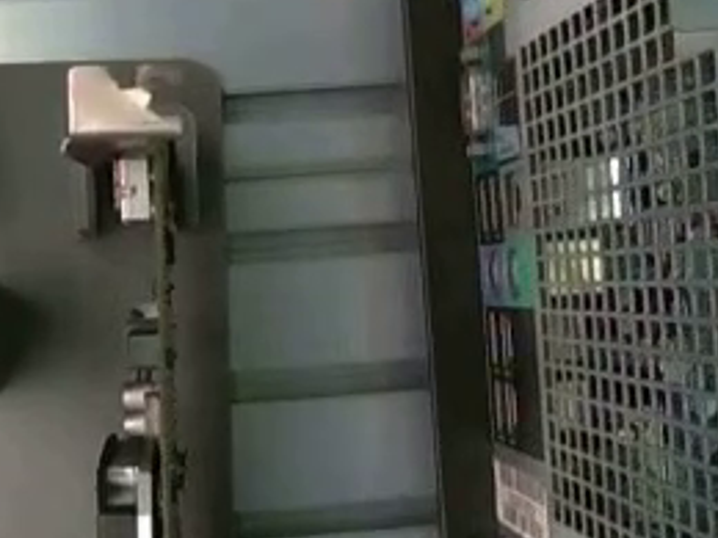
How much distance separates the camera from the surface at [711, 75] (cm)? -> 18.7
How far does the camera sit from the surface at [501, 158] (cm)? -> 28.4
Between the surface at [677, 131] and the surface at [597, 307], which is nearer the lens? -> surface at [677, 131]
From this vantage point, how far off is the surface at [92, 503] (cm)? -> 29.6
Give me the depth of the surface at [385, 371]. Use cm. -> 31.8
How far does the camera sit from the surface at [214, 197] (cm)? -> 30.7
